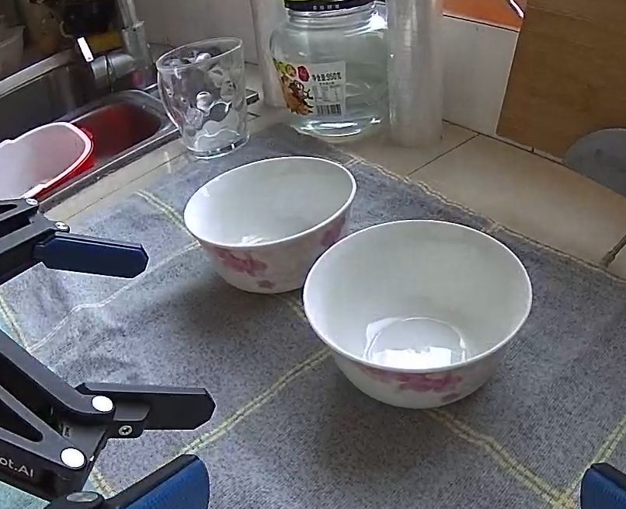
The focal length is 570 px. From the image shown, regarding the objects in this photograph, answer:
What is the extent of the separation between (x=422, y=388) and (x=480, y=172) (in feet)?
0.872

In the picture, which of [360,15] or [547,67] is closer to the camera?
[547,67]

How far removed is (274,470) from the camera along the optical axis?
27.0 cm

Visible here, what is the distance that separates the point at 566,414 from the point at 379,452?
3.91 inches

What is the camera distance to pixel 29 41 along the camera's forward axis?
1087 mm

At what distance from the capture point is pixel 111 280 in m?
0.406

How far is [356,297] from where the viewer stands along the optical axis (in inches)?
12.52

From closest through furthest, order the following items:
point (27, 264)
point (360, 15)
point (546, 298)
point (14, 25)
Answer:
point (27, 264)
point (546, 298)
point (360, 15)
point (14, 25)

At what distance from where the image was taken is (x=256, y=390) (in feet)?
1.026

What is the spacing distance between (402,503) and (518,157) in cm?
34.0

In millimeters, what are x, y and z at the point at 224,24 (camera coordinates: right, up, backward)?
(-131, 325, -769)

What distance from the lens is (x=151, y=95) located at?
2.401ft

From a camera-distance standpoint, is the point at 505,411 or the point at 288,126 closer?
the point at 505,411

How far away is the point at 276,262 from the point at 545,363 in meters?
0.162

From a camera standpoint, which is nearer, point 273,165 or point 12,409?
point 12,409

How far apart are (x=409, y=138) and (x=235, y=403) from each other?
0.303 meters

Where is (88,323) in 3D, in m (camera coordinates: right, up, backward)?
(-0.151, -0.042, -0.367)

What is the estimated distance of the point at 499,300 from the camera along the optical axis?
28.8cm

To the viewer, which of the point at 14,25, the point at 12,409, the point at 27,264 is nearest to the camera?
the point at 12,409

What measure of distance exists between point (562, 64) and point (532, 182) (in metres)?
0.121

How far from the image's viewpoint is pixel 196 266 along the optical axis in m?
0.405

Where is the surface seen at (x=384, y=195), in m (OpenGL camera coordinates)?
(0.054, 0.045, -0.439)

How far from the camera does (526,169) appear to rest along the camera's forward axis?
465 mm
